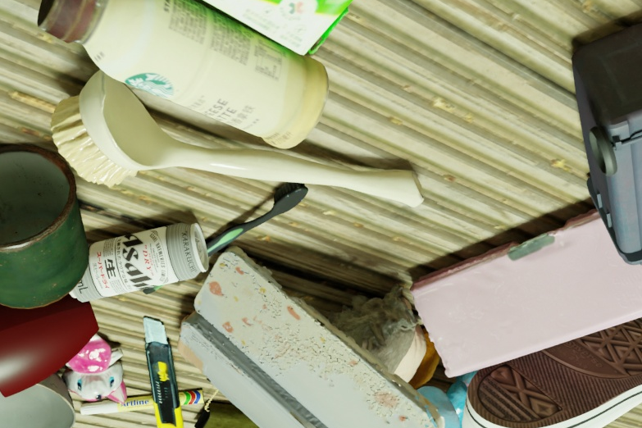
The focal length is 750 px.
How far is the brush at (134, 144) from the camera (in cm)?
49.7
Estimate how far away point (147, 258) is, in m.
0.557
